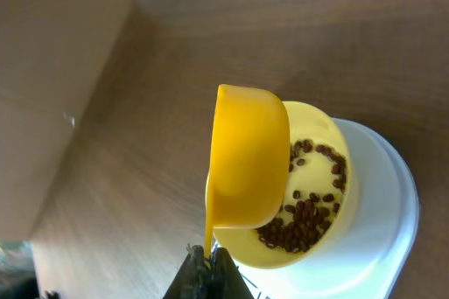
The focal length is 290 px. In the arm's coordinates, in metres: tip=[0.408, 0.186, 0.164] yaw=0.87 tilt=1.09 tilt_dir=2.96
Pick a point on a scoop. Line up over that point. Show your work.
Scoop: at (248, 166)
Spot straight below the gripper: (357, 278)
Error right in the picture ~ 0.015 m (measured in the arm's xy plane; from this camera angle, the point appears left of the landing spot)
Error up in the picture ~ 0.031 m
Picture right, in the arm's axes = (cos(yaw), sin(yaw)) = (cos(0.87), sin(0.87)) = (0.645, 0.764)
Picture up, in the arm's axes = (-sin(yaw), cos(yaw)) = (-0.764, 0.645)
Move = error right * picture right + error up * picture up = 0.015 * (0.645, 0.764) + 0.031 * (-0.764, 0.645) = (-0.014, 0.031) m
Target = tip + move = (0.408, 0.186) + (-0.014, 0.031) = (0.394, 0.217) m
Distance to move = sqrt((-0.014)**2 + 0.031**2) = 0.034 m
Lined up before the move (within 0.02 m)? 0.034 >= 0.02, so no
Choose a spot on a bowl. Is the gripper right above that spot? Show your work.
Bowl: at (319, 189)
Spot straight below the gripper: (357, 278)
Error right in the picture ~ -0.013 m
Error up in the picture ~ 0.062 m
Picture right, in the arm's axes = (cos(yaw), sin(yaw)) = (cos(0.87), sin(0.87)) = (0.645, 0.764)
Picture up, in the arm's axes = (-sin(yaw), cos(yaw)) = (-0.764, 0.645)
Move = error right * picture right + error up * picture up = -0.013 * (0.645, 0.764) + 0.062 * (-0.764, 0.645) = (-0.056, 0.030) m
Target = tip + move = (0.408, 0.186) + (-0.056, 0.030) = (0.352, 0.216) m
Distance to move = sqrt((-0.056)**2 + 0.030**2) = 0.064 m
Lined up (within 0.02 m)? 0.064 >= 0.02, so no
